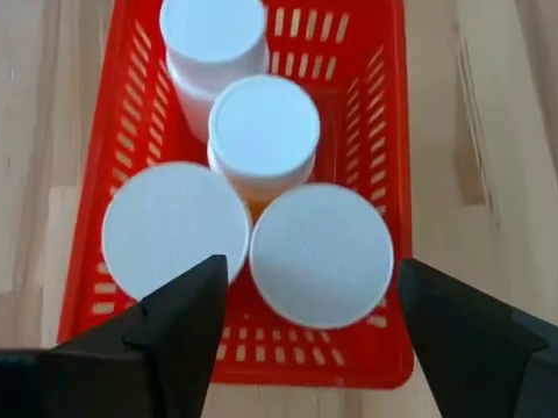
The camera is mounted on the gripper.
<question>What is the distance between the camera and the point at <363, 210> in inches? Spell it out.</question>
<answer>five inches</answer>
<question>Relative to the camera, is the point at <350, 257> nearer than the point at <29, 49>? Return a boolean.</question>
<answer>true</answer>
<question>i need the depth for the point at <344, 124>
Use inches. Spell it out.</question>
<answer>seven inches</answer>
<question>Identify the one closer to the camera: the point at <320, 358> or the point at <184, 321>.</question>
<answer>the point at <184, 321></answer>
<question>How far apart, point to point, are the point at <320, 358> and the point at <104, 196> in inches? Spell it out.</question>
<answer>four inches</answer>
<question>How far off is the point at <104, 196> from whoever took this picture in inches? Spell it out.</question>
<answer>five inches</answer>
